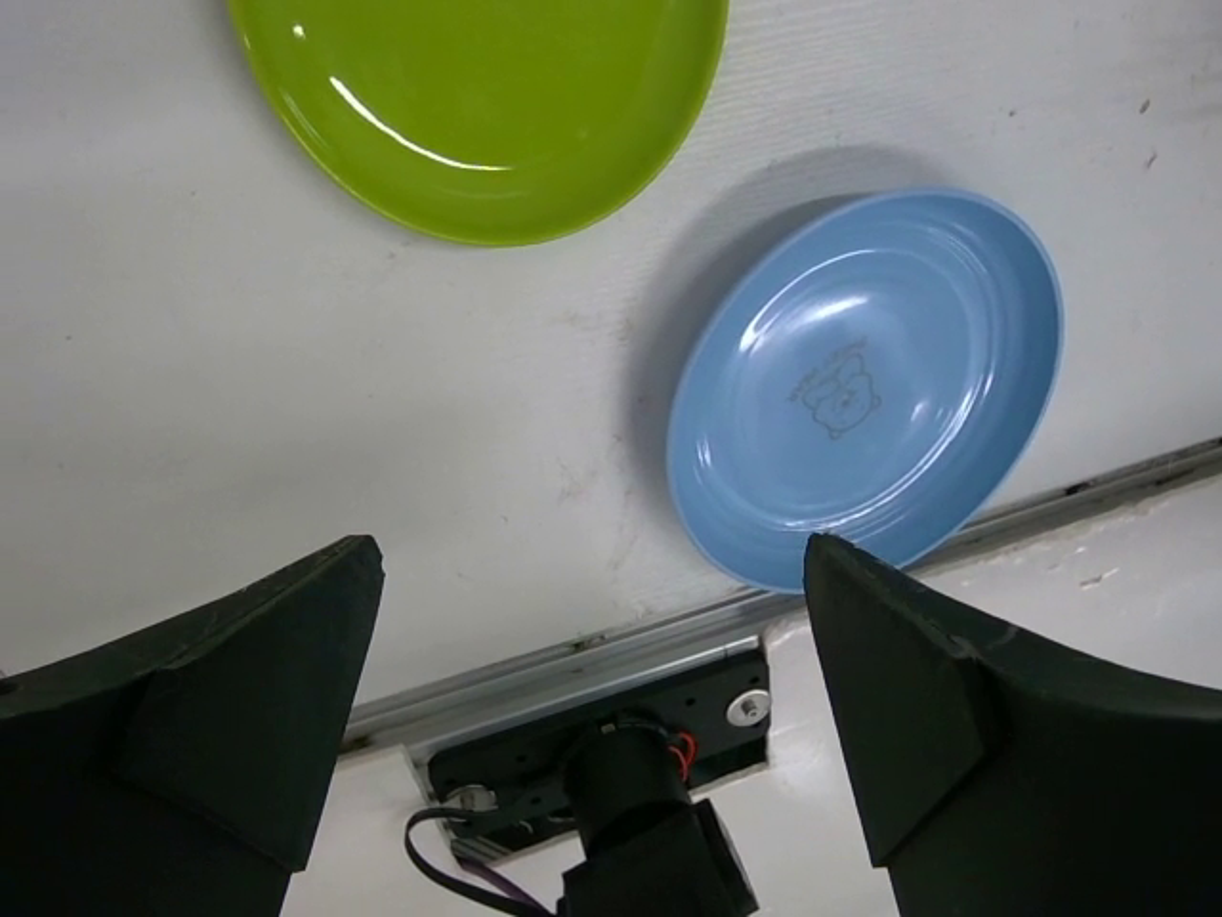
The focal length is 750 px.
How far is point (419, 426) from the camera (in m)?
0.302
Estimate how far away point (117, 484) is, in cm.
27.8
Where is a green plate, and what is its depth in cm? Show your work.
Location: (489, 123)
Edges: (287, 122), (692, 122)
Size in pixels = 692 - 287 = 405 px
True size ≈ 13.0 cm
Depth = focal length × true size / size in pixels = 750 × 13.0 / 405 = 24.1 cm
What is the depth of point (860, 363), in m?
0.345
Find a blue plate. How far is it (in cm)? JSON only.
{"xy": [867, 381], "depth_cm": 35.1}
